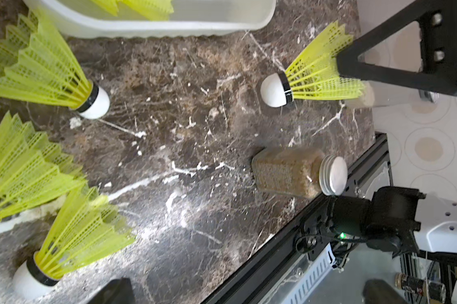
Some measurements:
Is the shuttlecock at (88, 234) less than 10 centimetres away from the gripper tips or not?
=> Nope.
How far does the spice jar at (295, 171) sit to either side of the jaws (cm)?
=> 5.8 centimetres right.
How far is the spice jar at (295, 171) beyond where the jaws currently end, along the gripper axis (cm)?
=> 20.7 centimetres.
